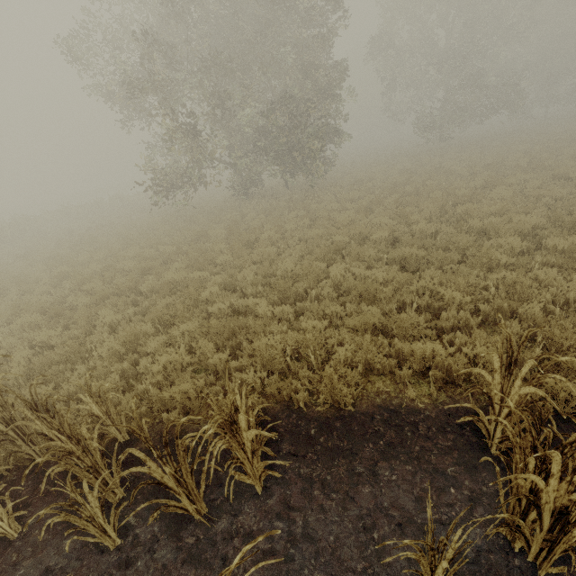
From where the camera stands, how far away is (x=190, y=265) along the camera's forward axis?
10594 millimetres

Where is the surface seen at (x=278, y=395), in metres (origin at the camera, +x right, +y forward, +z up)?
(-0.15, 4.63, -1.73)

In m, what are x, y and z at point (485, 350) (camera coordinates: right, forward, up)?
(2.92, 4.25, -0.92)

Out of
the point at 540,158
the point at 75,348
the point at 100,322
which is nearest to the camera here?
the point at 75,348

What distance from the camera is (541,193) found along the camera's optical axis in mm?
10570

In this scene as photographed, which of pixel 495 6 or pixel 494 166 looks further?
pixel 495 6

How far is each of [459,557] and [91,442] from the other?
4.01 metres

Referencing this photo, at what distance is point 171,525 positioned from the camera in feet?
11.4

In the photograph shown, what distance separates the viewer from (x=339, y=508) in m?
3.34

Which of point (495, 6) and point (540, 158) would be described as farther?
point (495, 6)

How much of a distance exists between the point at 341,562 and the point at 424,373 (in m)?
2.90

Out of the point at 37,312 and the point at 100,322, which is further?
the point at 37,312

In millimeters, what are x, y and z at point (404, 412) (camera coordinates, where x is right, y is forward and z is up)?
(1715, 4238, -1834)

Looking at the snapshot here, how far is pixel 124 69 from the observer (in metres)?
13.2

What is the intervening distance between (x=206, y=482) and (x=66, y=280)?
1091 cm

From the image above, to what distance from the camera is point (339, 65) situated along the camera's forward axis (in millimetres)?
17438

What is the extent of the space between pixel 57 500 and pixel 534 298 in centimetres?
816

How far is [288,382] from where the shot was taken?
469cm

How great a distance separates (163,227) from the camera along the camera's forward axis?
16547mm

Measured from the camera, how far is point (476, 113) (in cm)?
3102

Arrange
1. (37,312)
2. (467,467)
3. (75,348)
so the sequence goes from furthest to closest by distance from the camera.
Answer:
1. (37,312)
2. (75,348)
3. (467,467)
